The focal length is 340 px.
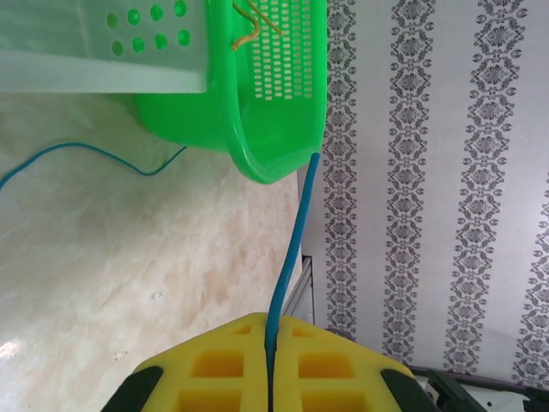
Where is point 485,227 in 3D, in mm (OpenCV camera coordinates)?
(422, 37, 652)

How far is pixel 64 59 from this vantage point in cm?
10.6

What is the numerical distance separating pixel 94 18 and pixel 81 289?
16.4 cm

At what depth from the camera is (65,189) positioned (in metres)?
0.20

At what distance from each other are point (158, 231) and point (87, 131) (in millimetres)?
98

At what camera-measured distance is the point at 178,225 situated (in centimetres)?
30.6

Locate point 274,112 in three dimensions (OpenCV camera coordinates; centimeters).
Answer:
(0.8, -11.7, 41.1)

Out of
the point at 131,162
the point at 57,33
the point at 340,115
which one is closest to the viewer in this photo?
the point at 57,33

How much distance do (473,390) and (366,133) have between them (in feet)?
1.97

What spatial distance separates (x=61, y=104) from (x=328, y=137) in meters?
0.57

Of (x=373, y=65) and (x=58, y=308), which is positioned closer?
(x=58, y=308)

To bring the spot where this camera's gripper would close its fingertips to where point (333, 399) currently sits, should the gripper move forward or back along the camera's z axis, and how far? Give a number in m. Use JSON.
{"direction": "back", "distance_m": 0.035}

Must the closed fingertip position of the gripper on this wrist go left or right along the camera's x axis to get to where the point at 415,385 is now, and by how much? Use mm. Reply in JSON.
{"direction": "right", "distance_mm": 25}

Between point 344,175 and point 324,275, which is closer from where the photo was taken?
point 344,175

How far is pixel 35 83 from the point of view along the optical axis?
97mm

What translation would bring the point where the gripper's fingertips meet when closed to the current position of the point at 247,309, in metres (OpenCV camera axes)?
(-0.030, 0.102, 0.363)

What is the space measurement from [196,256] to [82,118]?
169 millimetres

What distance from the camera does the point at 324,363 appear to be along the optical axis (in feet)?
0.23

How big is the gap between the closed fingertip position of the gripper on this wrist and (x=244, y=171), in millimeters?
133

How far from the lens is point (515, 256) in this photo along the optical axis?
0.65 meters

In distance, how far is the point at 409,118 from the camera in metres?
0.64

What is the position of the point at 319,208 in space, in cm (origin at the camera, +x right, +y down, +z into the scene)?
(11.3, -0.2, 75.6)

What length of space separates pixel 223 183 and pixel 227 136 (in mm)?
194

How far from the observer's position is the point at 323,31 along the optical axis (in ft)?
1.27

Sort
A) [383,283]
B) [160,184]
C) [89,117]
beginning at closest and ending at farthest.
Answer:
[89,117]
[160,184]
[383,283]

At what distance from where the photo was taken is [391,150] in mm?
667
